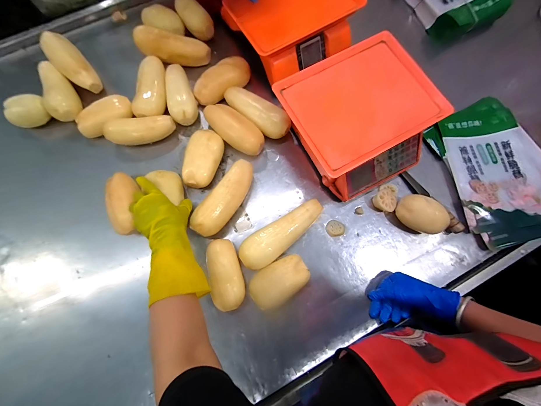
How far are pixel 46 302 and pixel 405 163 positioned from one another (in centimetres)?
84.9

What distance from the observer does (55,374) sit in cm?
45.2

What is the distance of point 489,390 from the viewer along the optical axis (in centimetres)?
17.3

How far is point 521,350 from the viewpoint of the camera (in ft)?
0.654

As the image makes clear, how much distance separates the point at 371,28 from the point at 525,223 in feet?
2.212

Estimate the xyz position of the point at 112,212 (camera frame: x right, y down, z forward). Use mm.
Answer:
(-325, 20, 469)

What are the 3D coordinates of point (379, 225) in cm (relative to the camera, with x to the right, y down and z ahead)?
(25.5, 5.2, 53.2)

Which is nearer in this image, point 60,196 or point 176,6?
point 60,196

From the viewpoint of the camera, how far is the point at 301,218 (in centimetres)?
48.6

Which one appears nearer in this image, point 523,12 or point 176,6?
point 176,6

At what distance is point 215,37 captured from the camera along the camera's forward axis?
2.080ft

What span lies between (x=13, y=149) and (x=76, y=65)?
246 mm

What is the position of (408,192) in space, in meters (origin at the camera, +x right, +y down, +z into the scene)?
(0.334, -0.026, 0.551)

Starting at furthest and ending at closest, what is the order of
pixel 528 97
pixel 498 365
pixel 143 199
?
1. pixel 528 97
2. pixel 143 199
3. pixel 498 365

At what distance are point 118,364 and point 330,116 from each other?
663 millimetres

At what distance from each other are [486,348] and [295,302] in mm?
329

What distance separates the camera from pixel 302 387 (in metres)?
0.432

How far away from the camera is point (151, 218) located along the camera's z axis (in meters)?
0.419

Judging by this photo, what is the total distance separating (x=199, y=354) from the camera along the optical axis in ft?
1.002

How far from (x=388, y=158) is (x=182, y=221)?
1.475 ft

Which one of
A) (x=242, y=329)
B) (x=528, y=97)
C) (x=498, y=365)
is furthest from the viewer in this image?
(x=528, y=97)

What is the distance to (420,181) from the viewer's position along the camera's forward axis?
57.2 cm

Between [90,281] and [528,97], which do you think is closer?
[90,281]
